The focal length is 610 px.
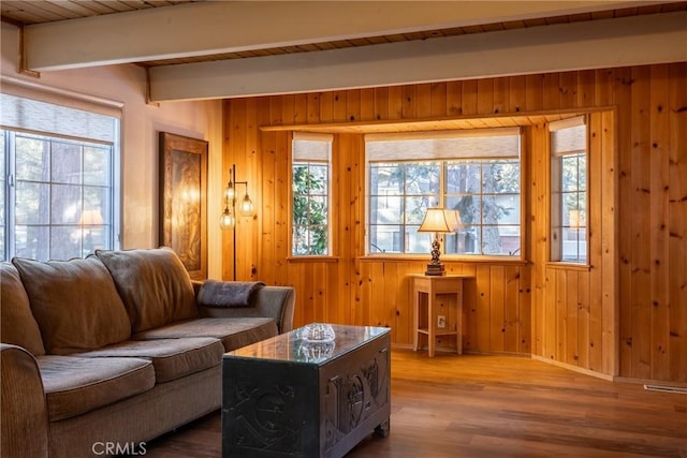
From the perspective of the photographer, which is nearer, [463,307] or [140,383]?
[140,383]

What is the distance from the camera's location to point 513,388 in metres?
4.35

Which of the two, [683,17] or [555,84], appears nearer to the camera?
[683,17]

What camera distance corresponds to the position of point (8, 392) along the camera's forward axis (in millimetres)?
2379

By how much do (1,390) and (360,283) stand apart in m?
3.78

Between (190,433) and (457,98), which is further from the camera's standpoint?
(457,98)

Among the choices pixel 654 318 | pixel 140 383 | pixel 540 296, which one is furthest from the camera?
pixel 540 296

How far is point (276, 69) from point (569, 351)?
3.22 meters

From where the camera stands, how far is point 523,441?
10.8 ft

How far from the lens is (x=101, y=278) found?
3775 mm

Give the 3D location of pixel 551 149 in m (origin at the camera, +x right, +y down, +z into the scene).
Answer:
(1.77, -0.68, 5.21)

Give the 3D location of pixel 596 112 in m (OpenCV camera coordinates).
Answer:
(1.92, -0.89, 4.66)

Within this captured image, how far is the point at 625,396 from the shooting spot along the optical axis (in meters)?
4.16

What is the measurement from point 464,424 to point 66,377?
2156 mm

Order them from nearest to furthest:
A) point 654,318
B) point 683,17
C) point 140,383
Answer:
point 140,383 < point 683,17 < point 654,318

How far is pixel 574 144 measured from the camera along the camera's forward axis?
16.4 feet

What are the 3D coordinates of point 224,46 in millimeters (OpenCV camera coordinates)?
(-663, -1019, 3420)

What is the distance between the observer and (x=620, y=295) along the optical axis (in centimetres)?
456

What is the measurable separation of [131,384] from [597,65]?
10.7 feet

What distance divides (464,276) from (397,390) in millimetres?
1607

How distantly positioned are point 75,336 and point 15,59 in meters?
1.78

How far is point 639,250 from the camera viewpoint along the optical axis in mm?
4516

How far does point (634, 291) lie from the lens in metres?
4.53
